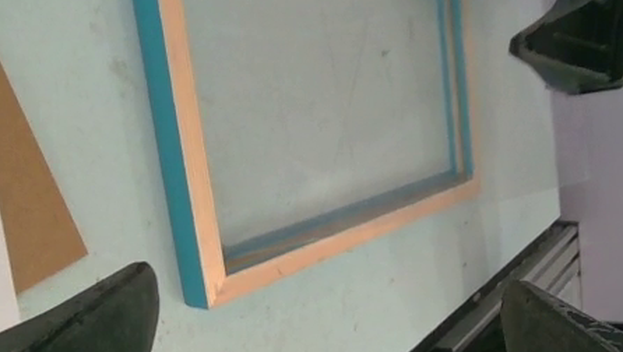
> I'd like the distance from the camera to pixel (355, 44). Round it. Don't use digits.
forty-six centimetres
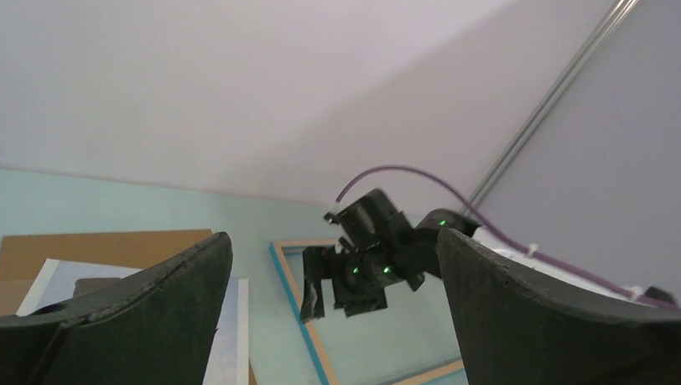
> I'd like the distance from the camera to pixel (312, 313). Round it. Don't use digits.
fifty centimetres
